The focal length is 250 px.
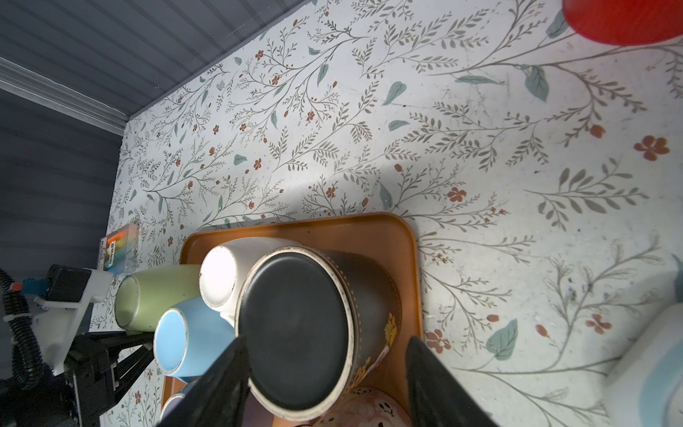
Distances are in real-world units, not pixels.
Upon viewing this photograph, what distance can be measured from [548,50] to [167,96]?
2.249 feet

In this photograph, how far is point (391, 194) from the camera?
0.27 meters

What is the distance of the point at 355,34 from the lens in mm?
330

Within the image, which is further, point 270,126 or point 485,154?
point 270,126

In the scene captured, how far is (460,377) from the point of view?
0.22 meters

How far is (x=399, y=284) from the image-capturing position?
24.6cm

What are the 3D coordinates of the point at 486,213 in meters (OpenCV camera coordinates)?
(0.128, 0.000, 0.229)

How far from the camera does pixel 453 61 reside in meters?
0.27

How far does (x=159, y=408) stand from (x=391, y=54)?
588 mm

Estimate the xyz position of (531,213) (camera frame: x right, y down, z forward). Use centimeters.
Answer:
(15.6, 0.0, 21.4)

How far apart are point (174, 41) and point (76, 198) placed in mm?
461

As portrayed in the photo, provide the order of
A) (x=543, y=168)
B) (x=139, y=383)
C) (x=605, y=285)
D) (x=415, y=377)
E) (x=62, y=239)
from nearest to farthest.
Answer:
(x=415, y=377) → (x=605, y=285) → (x=543, y=168) → (x=139, y=383) → (x=62, y=239)

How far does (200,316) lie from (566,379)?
11.93 inches

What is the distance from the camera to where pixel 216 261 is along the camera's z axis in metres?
0.22

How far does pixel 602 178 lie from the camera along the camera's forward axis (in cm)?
19.9

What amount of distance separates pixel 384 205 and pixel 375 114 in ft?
0.35

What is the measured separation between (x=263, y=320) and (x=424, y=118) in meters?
0.24

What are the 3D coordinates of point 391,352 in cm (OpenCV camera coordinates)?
(4.6, 12.3, 24.0)

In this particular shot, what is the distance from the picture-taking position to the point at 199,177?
0.44 m

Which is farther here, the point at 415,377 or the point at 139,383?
the point at 139,383

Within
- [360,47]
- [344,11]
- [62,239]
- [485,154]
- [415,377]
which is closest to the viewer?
[415,377]

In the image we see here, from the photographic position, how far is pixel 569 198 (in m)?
0.20

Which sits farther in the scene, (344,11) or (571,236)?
(344,11)
